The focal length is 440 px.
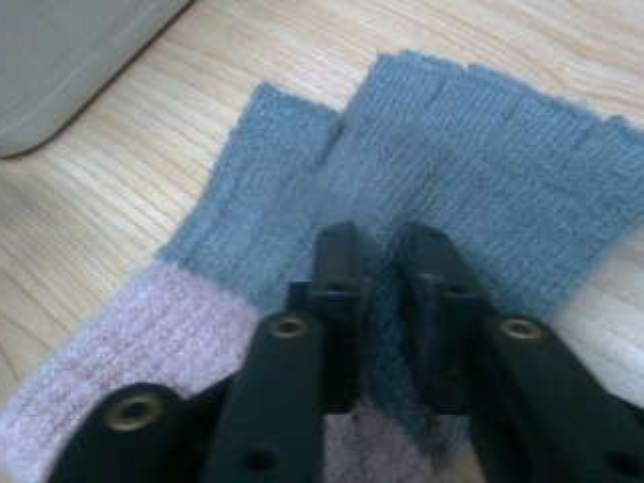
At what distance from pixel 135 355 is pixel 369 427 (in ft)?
0.183

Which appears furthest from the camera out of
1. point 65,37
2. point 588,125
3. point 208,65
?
point 208,65

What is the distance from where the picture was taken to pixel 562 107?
11.6cm

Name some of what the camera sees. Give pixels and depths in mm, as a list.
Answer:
- top glove (514, 151): 116 mm

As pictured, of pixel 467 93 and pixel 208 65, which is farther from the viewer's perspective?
pixel 208 65

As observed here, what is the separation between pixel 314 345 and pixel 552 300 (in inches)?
2.38

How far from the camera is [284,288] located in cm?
11.2

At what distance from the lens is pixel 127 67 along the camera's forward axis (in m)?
0.185

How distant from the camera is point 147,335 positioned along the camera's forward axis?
0.107 metres

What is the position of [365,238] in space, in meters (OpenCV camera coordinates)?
(0.011, -0.001, 0.115)

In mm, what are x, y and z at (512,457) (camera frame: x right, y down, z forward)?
(26, 30, 59)

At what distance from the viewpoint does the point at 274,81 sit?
169mm

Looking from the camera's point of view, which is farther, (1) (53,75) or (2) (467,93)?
(1) (53,75)

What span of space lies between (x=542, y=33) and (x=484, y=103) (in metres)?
0.057

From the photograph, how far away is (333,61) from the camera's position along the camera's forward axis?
0.168 meters

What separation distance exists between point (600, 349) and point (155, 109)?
17.2cm

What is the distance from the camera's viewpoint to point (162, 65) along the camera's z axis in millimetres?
182

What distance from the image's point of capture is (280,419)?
5.3cm
